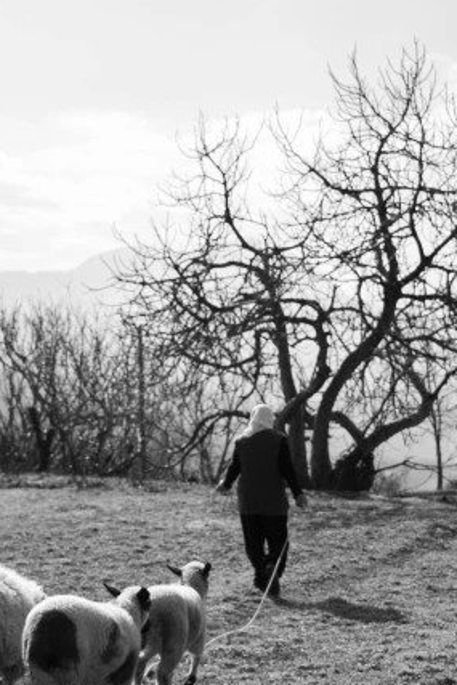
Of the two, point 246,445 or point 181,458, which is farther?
point 181,458

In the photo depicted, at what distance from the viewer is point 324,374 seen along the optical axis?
24.8 meters

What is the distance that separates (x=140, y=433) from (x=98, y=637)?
70.0 ft

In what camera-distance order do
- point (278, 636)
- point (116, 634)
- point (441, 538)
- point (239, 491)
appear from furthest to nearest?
point (441, 538) → point (239, 491) → point (278, 636) → point (116, 634)

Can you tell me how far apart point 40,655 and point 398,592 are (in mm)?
6851

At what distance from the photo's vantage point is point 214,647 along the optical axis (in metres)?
10.6

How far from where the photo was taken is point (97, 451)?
109ft

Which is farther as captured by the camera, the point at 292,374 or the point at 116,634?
the point at 292,374

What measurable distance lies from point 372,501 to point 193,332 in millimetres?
4739

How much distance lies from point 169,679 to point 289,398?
1690cm

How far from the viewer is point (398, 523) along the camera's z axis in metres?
19.0

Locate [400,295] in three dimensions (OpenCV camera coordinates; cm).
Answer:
(351, -95, 2380)

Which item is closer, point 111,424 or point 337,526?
point 337,526

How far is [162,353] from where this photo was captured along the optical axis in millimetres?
22797

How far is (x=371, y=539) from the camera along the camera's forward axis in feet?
57.4

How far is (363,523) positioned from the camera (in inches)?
753

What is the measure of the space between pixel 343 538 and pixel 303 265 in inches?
288

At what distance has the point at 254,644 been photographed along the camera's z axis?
35.1ft

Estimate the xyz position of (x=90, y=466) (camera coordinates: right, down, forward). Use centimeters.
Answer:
(-395, 354, 3293)

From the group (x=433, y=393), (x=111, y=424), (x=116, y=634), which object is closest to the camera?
(x=116, y=634)

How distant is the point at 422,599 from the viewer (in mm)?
12901

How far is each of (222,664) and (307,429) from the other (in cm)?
1716

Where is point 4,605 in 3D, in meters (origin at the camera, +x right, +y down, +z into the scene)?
(-1.61, 1.88, 8.22)
